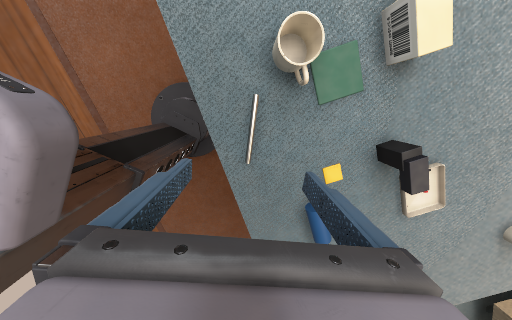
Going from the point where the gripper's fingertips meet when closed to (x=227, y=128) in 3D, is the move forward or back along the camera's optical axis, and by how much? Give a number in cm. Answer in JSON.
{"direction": "forward", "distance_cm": 27.0}

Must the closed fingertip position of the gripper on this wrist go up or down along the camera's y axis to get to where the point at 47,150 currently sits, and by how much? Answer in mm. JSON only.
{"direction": "up", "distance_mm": 29}

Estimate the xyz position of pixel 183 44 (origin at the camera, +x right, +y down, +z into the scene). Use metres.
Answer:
(-0.168, -0.268, 0.417)

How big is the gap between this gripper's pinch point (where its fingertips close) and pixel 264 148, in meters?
0.296

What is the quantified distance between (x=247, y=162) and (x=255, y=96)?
17.1 cm

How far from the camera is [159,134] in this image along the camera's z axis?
860mm

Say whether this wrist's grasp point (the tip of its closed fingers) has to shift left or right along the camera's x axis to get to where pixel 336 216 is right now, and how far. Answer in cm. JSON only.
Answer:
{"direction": "right", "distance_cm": 6.8}

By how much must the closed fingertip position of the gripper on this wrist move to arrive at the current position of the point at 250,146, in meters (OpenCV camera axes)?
(-0.007, -0.053, 0.270)

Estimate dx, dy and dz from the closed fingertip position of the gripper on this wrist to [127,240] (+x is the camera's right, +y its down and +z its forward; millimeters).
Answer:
(-39, 12, -141)

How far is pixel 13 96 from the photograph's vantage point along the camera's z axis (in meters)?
0.199

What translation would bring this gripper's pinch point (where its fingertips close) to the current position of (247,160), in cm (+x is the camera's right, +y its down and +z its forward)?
(-1.5, -1.6, 28.1)

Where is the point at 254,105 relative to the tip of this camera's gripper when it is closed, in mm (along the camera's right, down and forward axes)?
(4, -153, 241)

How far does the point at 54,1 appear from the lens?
3.241 ft

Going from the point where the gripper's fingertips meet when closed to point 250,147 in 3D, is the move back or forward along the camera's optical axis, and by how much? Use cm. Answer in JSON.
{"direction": "forward", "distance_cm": 27.1}

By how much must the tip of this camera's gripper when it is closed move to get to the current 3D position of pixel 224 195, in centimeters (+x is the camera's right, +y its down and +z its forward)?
(-23.2, 25.3, 116.3)

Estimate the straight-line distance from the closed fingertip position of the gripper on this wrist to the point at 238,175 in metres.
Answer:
0.313

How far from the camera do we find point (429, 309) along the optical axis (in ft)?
0.179

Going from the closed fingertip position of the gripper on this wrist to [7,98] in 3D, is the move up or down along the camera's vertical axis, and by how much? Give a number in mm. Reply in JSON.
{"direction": "up", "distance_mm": 83}
